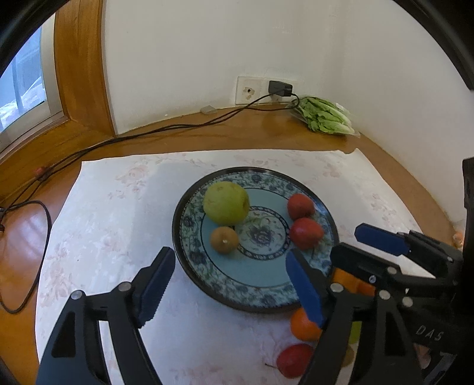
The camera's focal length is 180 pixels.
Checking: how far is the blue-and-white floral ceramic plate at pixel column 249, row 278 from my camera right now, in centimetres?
The depth is 15.0 cm.
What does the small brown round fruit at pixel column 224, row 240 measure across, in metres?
Around 0.024 m across.
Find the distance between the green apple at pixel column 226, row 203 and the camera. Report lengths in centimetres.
Approximately 16.0 cm.
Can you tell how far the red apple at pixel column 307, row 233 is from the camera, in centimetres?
Its depth is about 15.9 cm.
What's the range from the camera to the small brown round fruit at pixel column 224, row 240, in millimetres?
About 151 mm from the camera.
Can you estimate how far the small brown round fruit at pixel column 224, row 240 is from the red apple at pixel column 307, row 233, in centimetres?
It's about 7.8 cm.
